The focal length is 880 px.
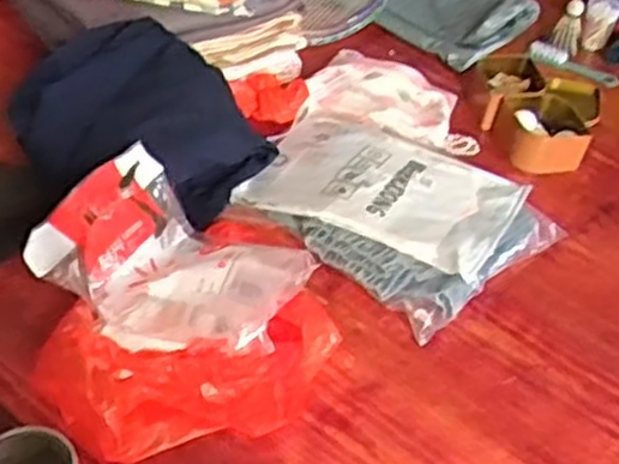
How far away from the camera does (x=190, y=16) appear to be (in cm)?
112.8

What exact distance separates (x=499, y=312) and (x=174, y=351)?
1.230 feet

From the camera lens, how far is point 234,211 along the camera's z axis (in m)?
1.028

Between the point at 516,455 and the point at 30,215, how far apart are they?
0.565m

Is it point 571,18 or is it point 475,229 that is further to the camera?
point 571,18

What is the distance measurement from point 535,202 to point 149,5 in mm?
550

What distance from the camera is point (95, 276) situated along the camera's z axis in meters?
0.862

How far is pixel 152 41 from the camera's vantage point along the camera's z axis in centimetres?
102.0

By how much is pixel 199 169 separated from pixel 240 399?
0.883 feet

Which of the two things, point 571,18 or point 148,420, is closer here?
point 148,420

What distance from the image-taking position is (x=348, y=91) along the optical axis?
1.219 meters

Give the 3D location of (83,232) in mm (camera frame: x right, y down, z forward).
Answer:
(-222, 0, 869)

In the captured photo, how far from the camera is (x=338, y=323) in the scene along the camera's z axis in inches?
37.00

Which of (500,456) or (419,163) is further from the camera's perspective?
(419,163)

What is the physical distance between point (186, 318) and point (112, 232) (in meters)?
0.115

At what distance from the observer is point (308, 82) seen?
4.034 feet

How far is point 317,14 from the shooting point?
1.348m

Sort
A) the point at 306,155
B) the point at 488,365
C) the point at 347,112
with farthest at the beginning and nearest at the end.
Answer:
the point at 347,112 → the point at 306,155 → the point at 488,365

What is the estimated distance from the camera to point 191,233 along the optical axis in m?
0.989

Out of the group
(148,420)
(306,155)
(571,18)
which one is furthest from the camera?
(571,18)

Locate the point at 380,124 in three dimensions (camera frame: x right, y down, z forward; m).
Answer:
(0.097, -0.146, 1.189)

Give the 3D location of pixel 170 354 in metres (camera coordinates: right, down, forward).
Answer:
(-0.131, 0.116, 0.837)

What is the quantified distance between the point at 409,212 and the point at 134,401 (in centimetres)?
39.0
